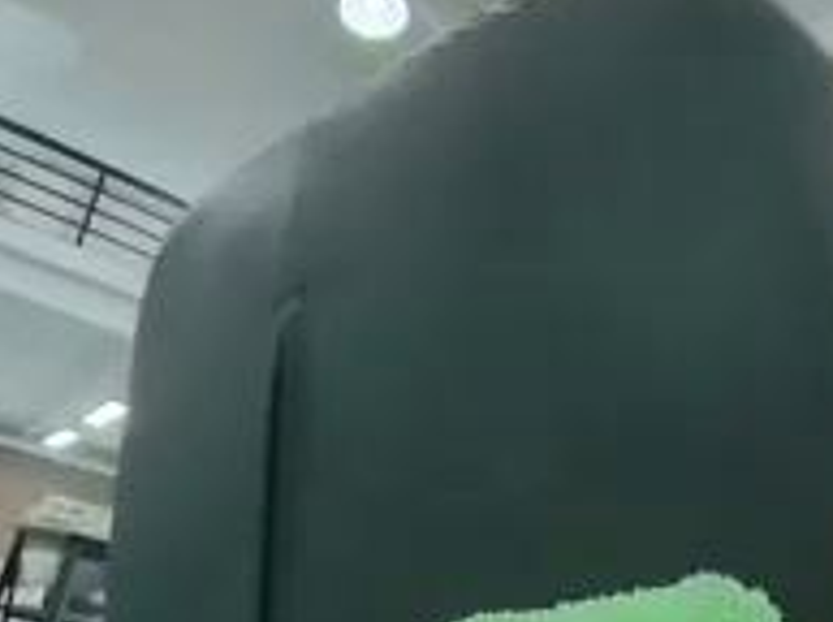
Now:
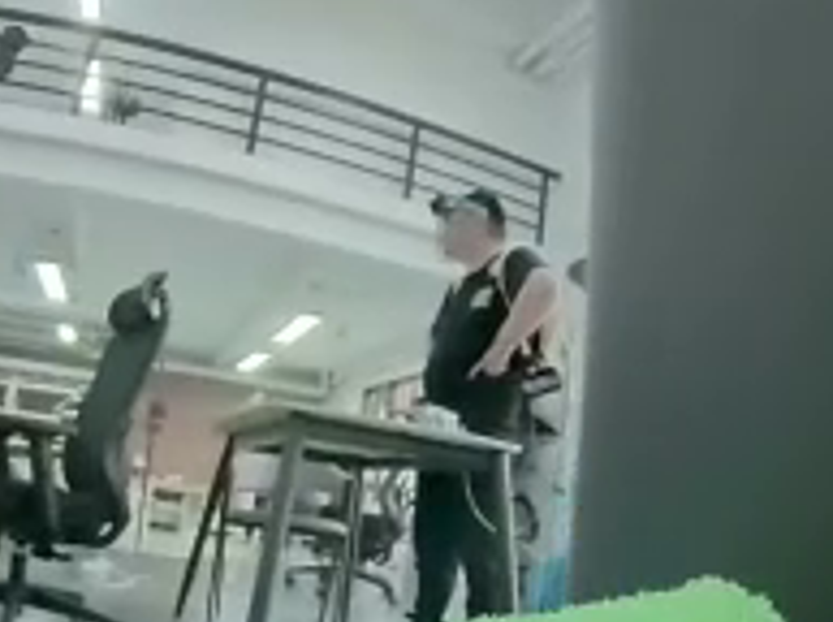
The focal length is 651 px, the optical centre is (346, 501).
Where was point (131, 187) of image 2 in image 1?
out of view
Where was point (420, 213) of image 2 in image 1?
hidden
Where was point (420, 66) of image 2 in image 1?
hidden
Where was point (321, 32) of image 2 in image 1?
[166, 136]
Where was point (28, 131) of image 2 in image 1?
out of view
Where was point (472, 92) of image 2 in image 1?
hidden
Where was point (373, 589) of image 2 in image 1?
out of view
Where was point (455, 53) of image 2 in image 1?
hidden
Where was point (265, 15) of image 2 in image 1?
[116, 111]
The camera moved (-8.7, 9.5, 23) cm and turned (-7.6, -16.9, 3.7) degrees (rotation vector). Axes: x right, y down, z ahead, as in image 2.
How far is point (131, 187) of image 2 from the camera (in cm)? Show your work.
Match in image 1: out of view, so can't triangulate
Depth by eye ≈ 402.5 cm
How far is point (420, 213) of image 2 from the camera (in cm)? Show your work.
Match in image 1: hidden, so can't triangulate
Depth by eye ≈ 463.0 cm
